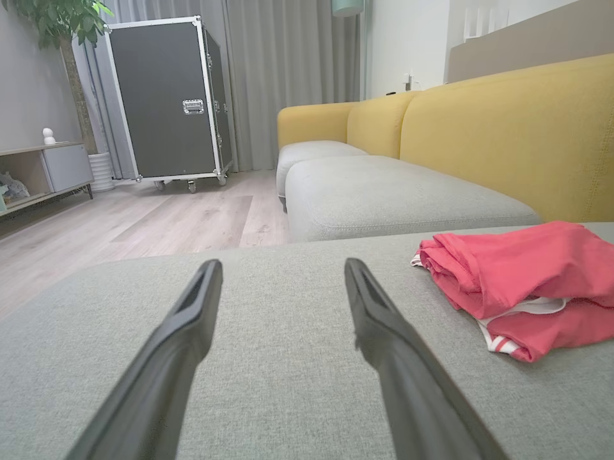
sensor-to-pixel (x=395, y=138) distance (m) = 1.76
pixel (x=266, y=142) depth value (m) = 3.65
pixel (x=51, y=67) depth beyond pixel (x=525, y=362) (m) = 2.40
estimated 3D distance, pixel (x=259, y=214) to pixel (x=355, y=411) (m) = 1.81
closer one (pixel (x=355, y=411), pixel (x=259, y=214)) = pixel (x=355, y=411)
